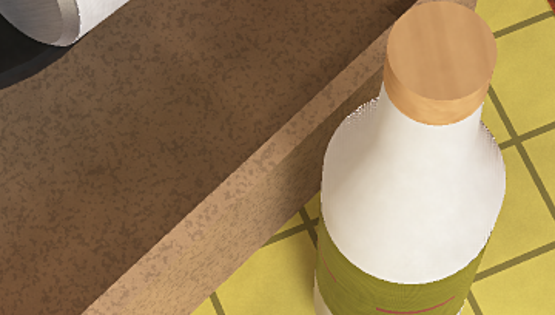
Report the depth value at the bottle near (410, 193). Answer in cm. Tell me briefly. About 47.7 cm from the camera.
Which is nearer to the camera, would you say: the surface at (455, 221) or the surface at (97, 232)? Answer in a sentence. The surface at (455, 221) is in front.
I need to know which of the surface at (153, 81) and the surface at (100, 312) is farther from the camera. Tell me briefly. Probably the surface at (153, 81).
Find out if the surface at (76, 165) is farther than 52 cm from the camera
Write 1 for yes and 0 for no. 1
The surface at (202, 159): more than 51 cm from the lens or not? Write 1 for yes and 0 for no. 1
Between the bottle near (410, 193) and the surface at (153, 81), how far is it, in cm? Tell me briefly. Around 22.3 cm.
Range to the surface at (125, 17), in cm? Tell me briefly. Looks like 68.5 cm.
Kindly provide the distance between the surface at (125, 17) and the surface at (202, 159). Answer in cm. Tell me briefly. ~7.5 cm
